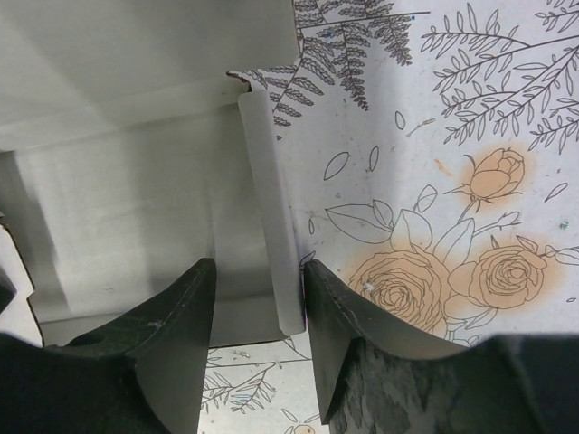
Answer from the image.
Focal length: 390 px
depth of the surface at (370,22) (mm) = 129
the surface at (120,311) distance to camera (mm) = 157
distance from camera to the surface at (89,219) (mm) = 145
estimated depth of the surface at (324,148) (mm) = 141
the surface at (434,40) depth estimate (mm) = 131
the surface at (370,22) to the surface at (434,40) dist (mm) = 22
